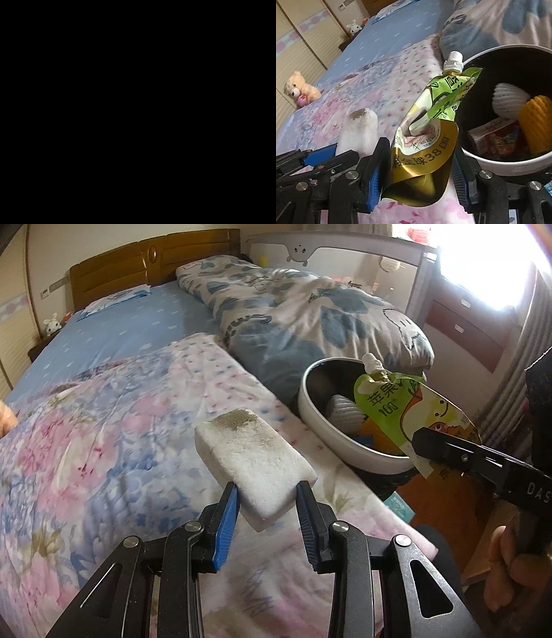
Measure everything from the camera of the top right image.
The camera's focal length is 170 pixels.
The distance from the camera to the red carton seen at x=492, y=132 is 25.8 centimetres.
The offset in depth of the teddy bear seen at x=300, y=90 relative to the spot at pixel x=279, y=170 is 53.5 centimetres.
The spot at pixel x=478, y=116 is at a depth of 29.0 centimetres.
In camera coordinates, the spot at pixel x=469, y=30 has a depth of 33.7 centimetres.
The spot at pixel x=375, y=137 has a depth from the camera of 20.4 centimetres.
Comparing how far the spot at pixel x=474, y=114 and the spot at pixel x=302, y=64 are from the camera, the farther is the spot at pixel x=302, y=64.
Measured from the camera, the spot at pixel x=456, y=172 is 9.1 centimetres away.
